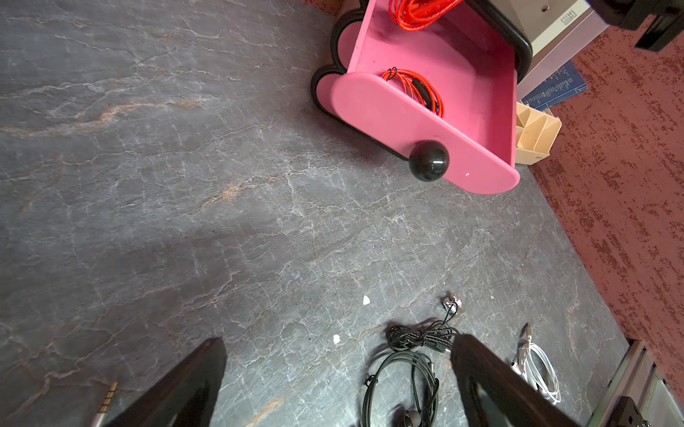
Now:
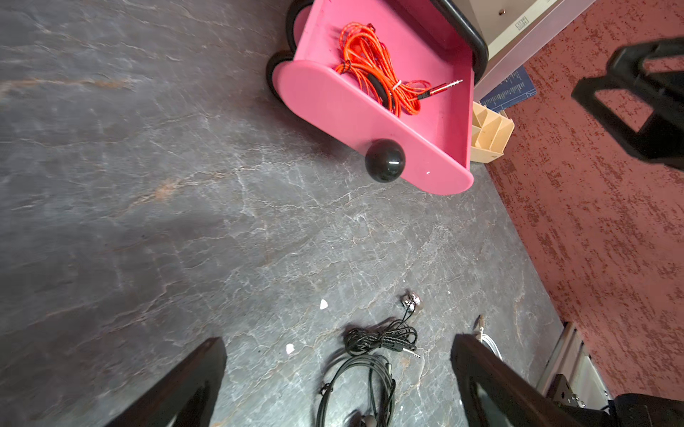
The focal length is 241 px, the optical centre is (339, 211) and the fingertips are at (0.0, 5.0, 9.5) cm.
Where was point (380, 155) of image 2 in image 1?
[424, 156]
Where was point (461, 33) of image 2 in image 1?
[502, 34]
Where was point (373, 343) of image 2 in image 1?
[415, 341]
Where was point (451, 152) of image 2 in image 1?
[496, 151]
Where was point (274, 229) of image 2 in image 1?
[319, 228]
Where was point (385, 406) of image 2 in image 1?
[429, 405]
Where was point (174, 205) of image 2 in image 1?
[237, 205]
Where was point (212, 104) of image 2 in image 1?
[265, 116]
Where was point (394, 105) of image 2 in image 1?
[437, 107]
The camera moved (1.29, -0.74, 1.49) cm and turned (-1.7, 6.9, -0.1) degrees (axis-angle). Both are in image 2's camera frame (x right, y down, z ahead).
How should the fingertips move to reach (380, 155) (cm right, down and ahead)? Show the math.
Match in image 1: (424, 156)
Lens distortion: small
Without the rotation = (424, 156) rotated by (1.7, -6.9, 0.1) degrees = (393, 151)
Shift in x = 393 − 380 = 13 px
Pixels from centre = 393 − 339 = 54 px
Depth = (focal length × move right − pixels from centre × move ahead) / shift = (241 × 1.29 − 54 × 1.49) / 13 = (310.89 − 80.46) / 13 = 230.43 / 13 = 17.7 cm
Right of the camera ≈ 3.0 cm
Down from the camera ≈ -3.9 cm
From the fingertips = (right, down, depth) − fingertips = (3.0, -3.9, 17.7) − (0.0, 5.0, 9.5) = (3.0, -8.9, 8.2) cm
Between the fingers? no
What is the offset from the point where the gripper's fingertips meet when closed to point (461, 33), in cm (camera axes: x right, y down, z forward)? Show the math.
Match in image 1: (502, 34)
Lens distortion: small
Without the rotation = (502, 34) rotated by (1.7, -6.9, 0.1) degrees = (466, 36)
Shift in x = 466 − 461 = 5 px, too small to triangulate
Estimated depth ≈ 22.4 cm
Right of the camera ≈ 11.4 cm
Down from the camera ≈ -15.6 cm
From the fingertips = (right, down, depth) − fingertips = (11.4, -15.6, 22.4) − (0.0, 5.0, 9.5) = (11.4, -20.6, 12.9) cm
Between the fingers? no
